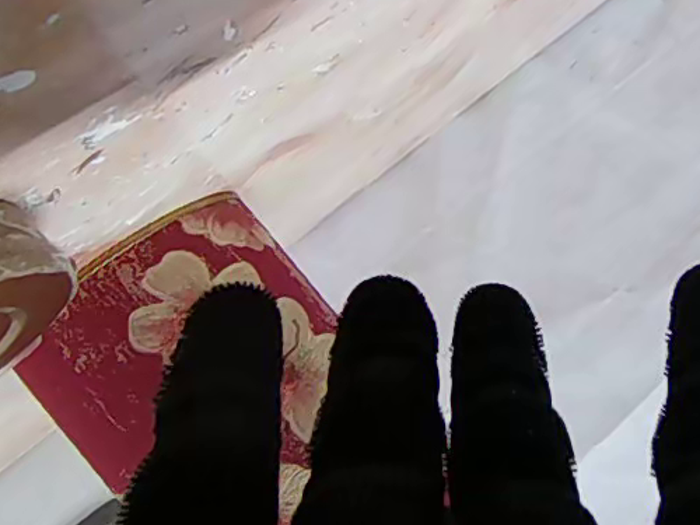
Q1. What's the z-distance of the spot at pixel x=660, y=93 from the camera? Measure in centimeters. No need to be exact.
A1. around 62 centimeters

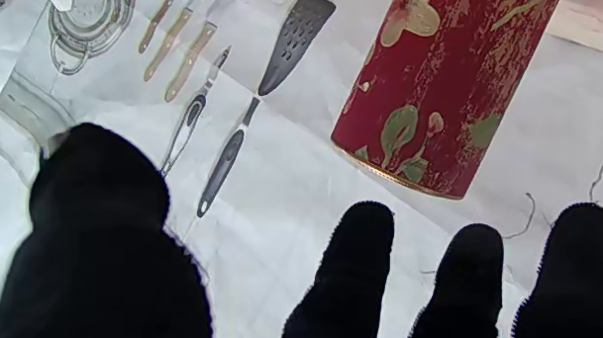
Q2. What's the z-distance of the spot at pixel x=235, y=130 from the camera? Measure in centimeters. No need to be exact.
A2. around 83 centimeters

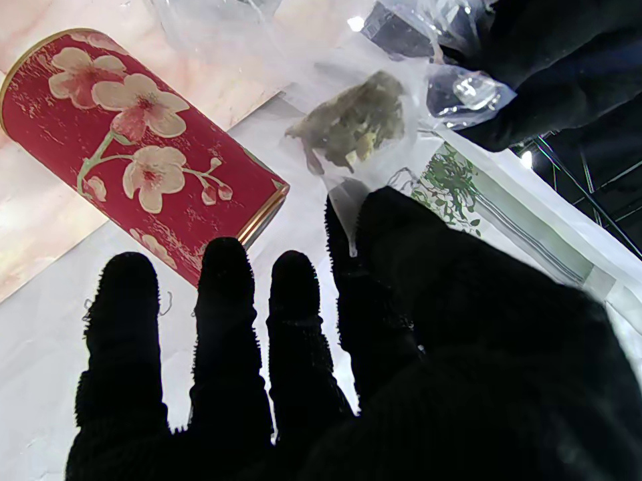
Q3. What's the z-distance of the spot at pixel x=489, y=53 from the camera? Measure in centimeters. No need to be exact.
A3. around 15 centimeters

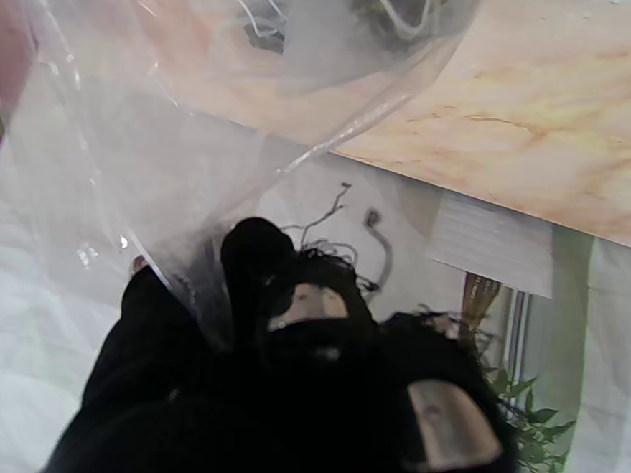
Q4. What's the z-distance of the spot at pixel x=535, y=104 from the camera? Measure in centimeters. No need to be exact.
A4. around 29 centimeters

